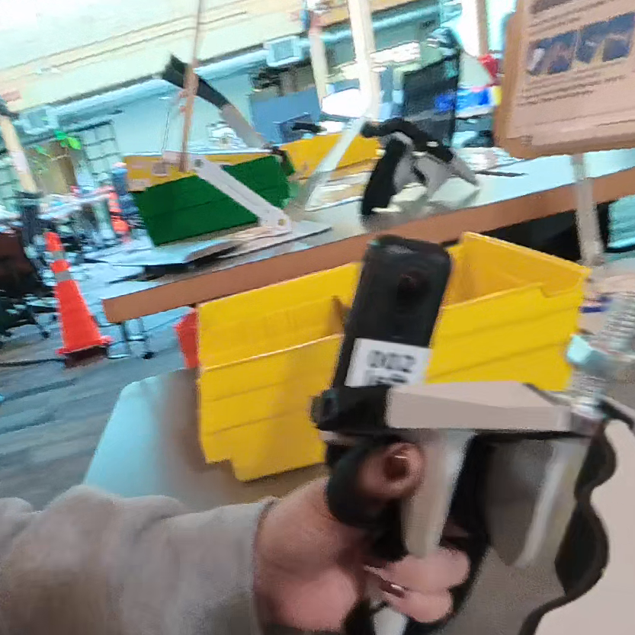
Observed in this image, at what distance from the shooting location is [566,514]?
342 millimetres

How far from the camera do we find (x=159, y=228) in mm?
1178

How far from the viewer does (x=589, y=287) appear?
727 millimetres

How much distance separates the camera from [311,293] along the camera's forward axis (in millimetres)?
637

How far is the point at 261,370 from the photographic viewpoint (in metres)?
0.436

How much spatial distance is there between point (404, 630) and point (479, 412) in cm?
12.8

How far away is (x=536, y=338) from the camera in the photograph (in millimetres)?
471

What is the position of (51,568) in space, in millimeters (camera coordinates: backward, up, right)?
(-282, -129, -136)

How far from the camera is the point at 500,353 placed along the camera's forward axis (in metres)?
0.469

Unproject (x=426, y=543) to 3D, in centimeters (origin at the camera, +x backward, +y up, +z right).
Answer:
(-19.8, -7.7, 3.6)

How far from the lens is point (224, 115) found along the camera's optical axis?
2291 mm

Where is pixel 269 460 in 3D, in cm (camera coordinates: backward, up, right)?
(-46.4, -11.5, -3.8)

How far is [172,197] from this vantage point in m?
1.162
